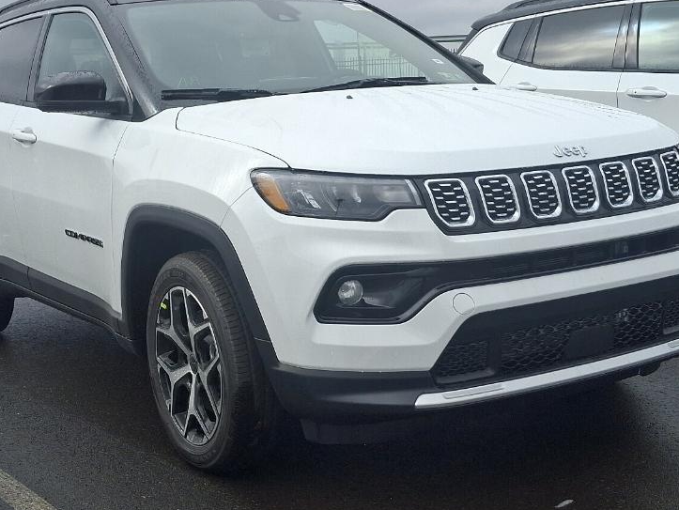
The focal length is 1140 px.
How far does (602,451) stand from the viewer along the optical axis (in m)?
4.38

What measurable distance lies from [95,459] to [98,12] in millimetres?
1954

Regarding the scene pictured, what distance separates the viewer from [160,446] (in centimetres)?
464

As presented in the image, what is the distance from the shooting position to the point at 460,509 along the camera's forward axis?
3900 mm

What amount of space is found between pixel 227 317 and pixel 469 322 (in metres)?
0.85

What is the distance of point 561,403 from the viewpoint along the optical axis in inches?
194

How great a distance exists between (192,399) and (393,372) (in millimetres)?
979

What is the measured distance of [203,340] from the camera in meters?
4.14

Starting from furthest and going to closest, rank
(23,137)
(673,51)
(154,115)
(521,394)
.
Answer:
(673,51) > (23,137) > (154,115) > (521,394)

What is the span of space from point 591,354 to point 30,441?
7.73 feet

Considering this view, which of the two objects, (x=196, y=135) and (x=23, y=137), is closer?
(x=196, y=135)

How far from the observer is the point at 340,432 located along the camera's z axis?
3.79 meters

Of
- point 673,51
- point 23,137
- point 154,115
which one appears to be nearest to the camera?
point 154,115

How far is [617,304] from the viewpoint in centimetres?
384

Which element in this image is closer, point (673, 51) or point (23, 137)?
point (23, 137)

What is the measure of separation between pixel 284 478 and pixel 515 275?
123 centimetres

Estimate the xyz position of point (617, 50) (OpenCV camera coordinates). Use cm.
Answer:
(193, -142, 787)

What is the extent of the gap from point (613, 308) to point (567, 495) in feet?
2.23

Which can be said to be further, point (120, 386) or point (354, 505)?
point (120, 386)

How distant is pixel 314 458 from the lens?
4436 millimetres

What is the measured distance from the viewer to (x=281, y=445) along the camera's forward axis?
4586 millimetres

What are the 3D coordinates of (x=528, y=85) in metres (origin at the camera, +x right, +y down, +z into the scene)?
(1.38, -1.25, 8.32)

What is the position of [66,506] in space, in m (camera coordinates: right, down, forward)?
(-0.96, 0.88, 4.02)
